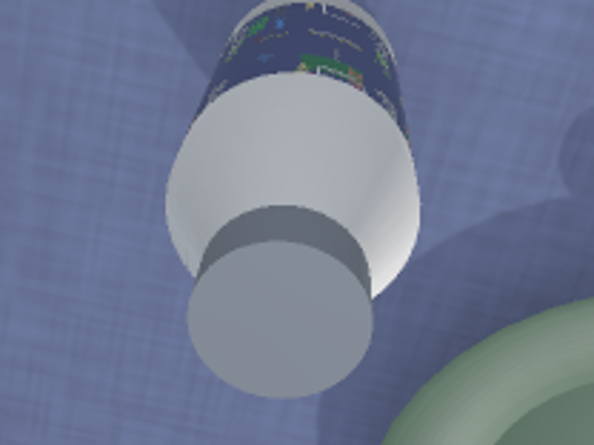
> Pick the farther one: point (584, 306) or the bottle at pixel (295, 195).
point (584, 306)
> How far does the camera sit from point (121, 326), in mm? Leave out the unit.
304
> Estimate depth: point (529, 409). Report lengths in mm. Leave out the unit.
306
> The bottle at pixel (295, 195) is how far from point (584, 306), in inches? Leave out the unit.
6
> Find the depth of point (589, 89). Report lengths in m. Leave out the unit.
0.26
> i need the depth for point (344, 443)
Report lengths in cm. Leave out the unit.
32
